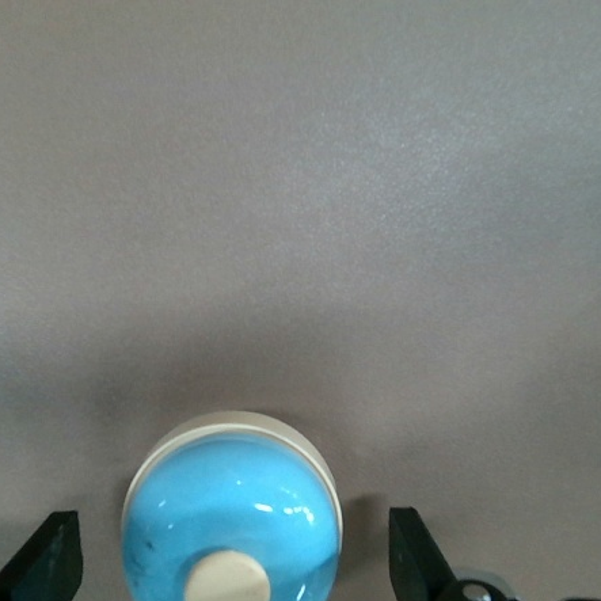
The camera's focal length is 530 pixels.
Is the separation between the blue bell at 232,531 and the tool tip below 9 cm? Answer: yes
